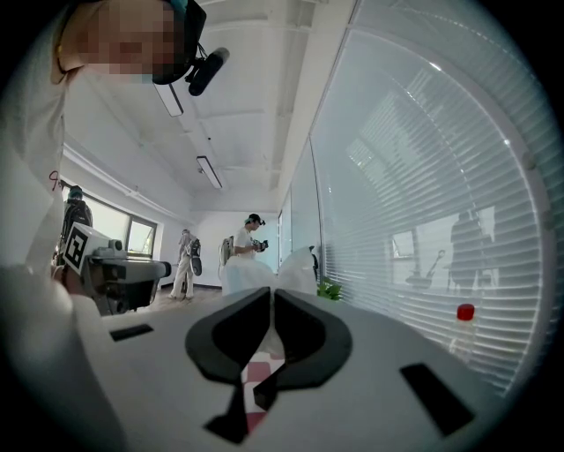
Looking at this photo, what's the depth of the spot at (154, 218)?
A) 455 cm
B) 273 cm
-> B
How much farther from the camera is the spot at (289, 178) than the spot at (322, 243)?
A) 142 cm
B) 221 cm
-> A
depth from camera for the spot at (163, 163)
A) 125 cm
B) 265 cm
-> B
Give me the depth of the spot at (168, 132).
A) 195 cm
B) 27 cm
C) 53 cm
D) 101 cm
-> A
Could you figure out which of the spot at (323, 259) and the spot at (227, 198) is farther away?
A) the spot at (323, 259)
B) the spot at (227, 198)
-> B
